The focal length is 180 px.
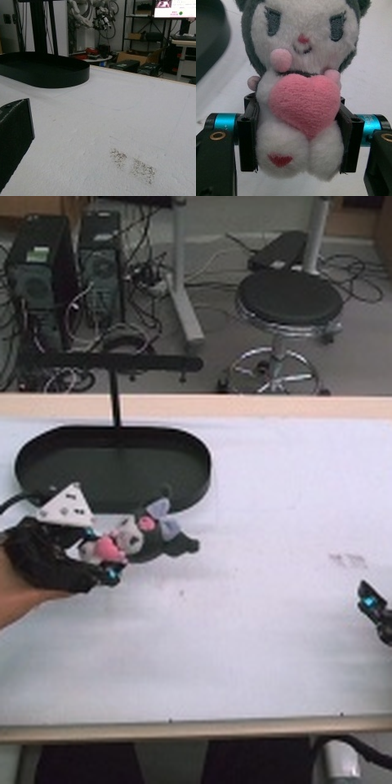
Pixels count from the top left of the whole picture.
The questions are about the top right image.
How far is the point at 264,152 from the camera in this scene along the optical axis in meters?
0.060

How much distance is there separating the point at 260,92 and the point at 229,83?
6.34 inches

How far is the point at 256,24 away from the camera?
66mm

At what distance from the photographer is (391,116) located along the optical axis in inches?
8.21

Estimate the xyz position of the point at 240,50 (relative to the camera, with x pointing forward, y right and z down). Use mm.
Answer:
(236, -74, -66)

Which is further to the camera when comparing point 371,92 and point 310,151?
point 371,92

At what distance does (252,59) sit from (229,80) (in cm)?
15.1

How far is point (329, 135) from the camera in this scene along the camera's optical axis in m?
0.064

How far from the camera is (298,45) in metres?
0.064

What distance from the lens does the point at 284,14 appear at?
0.062 m

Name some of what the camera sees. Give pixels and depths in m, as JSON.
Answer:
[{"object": "pink heart", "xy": [305, 103], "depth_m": 0.057}]

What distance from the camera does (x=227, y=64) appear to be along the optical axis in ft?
0.734

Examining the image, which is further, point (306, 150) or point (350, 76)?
point (350, 76)

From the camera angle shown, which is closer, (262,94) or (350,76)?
(262,94)

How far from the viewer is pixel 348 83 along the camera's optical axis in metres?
0.224

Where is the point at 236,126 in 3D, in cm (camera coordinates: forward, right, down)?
(7.7, -2.6, 1.3)

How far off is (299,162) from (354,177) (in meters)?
0.139
